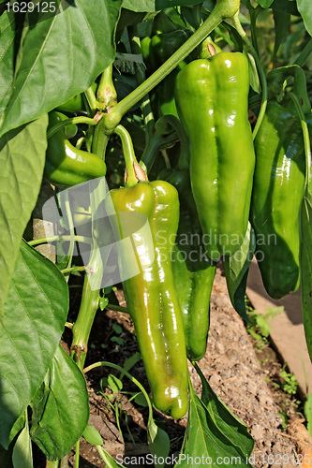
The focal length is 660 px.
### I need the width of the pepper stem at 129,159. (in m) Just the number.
0.006

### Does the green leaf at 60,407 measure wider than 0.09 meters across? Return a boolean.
False

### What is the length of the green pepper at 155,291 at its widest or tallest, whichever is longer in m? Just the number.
0.144

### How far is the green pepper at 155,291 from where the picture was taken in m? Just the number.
0.399

